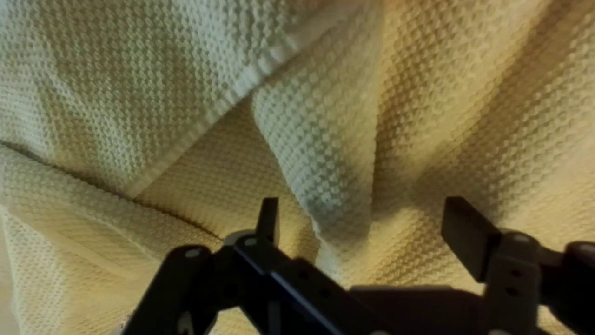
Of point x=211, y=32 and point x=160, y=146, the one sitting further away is point x=160, y=146.
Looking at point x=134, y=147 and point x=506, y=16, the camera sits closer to point x=506, y=16.
